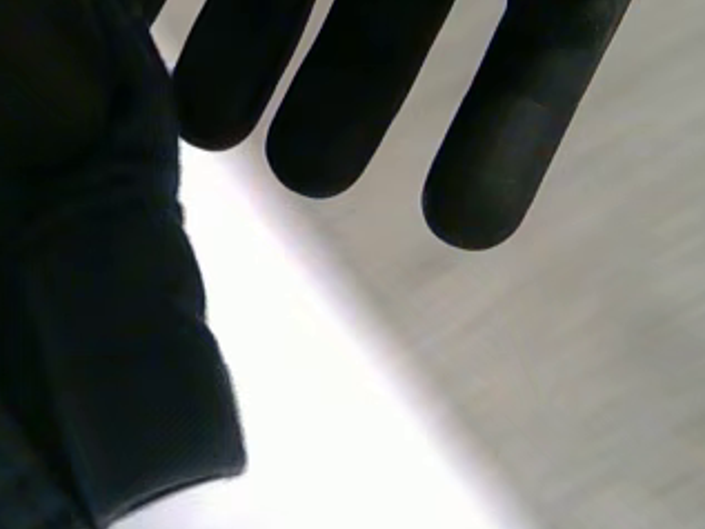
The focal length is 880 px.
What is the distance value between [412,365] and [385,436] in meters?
0.079

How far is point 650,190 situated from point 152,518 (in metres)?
0.363

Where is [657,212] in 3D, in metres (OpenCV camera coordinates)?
(0.182, -0.033, 0.569)

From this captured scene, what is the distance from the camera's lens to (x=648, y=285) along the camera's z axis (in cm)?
57.8

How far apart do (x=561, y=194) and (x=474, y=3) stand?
5.39 inches

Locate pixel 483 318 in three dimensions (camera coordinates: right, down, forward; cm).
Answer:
(8.6, 3.6, 62.0)

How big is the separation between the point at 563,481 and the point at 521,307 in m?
0.118

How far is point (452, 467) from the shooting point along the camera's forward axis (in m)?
0.624

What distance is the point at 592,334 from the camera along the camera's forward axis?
0.595m

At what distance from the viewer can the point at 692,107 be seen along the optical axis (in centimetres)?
55.2

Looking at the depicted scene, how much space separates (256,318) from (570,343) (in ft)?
0.676

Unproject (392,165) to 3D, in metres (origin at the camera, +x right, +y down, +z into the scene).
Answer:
(0.026, -0.070, 0.628)

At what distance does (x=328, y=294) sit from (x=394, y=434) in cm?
11.7

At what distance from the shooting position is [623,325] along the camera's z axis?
0.588 meters

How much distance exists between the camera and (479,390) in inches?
24.80

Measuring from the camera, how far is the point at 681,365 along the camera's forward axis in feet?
1.898

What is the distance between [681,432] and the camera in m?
0.585

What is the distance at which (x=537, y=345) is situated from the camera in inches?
23.99
